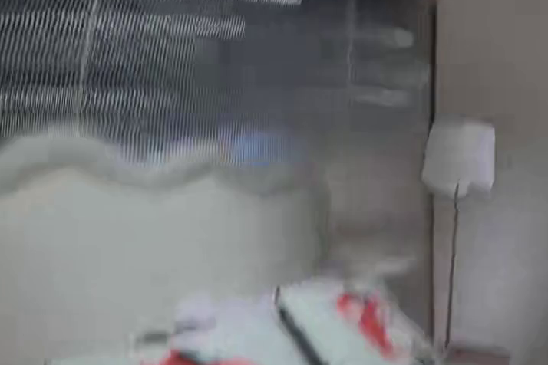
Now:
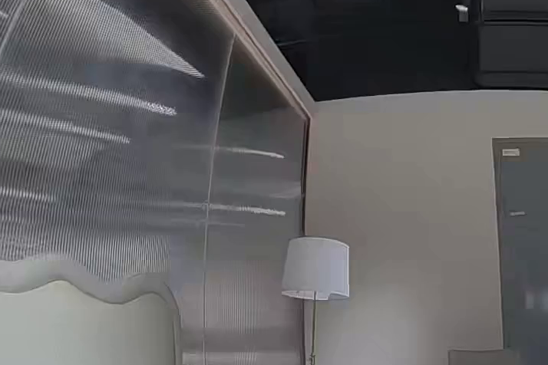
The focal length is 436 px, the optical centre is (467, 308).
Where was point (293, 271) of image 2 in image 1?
[435, 161]
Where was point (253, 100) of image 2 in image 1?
out of view
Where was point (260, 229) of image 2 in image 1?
[388, 115]
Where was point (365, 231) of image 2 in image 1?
[502, 118]
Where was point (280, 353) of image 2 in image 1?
[413, 242]
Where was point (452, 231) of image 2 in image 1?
out of view
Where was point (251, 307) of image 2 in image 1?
[388, 196]
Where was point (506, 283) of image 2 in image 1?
out of view
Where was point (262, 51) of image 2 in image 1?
out of view
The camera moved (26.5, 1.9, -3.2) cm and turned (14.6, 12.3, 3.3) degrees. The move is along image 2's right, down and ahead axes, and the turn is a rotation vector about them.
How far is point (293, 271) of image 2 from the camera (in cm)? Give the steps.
Same point in image 1: (435, 161)
Lens distortion: too large to triangulate
Depth ~ 215.3 cm
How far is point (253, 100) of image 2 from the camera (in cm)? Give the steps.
Same point in image 1: out of view, so can't triangulate
Depth ~ 215.7 cm
